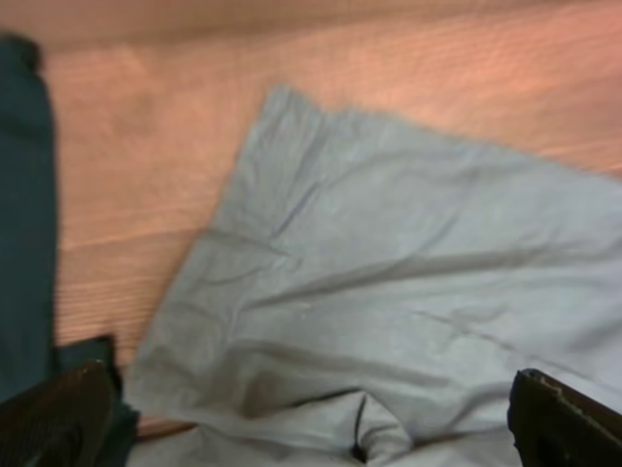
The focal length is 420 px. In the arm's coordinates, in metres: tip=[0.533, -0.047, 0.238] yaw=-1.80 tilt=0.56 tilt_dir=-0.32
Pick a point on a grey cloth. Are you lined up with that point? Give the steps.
Grey cloth: at (416, 263)
Spot straight below the gripper: (293, 308)
Offset right in the picture ≈ 0.102 m
Offset up in the picture ≈ 0.037 m
Picture right, in the arm's axes = (cos(yaw), sin(yaw)) = (cos(-1.80), sin(-1.80)) = (-0.227, -0.974)
Picture up, in the arm's axes = (-sin(yaw), cos(yaw)) = (0.974, -0.227)
Move = offset right * picture right + offset up * picture up = 0.102 * (-0.227, -0.974) + 0.037 * (0.974, -0.227) = (0.013, -0.108) m
Target = tip + move = (0.533, -0.047) + (0.013, -0.108) = (0.546, -0.155) m
Length of the move = sqrt(0.013^2 + (-0.108)^2) = 0.109 m
Lined up (within 0.02 m)? 0.109 >= 0.02, so no
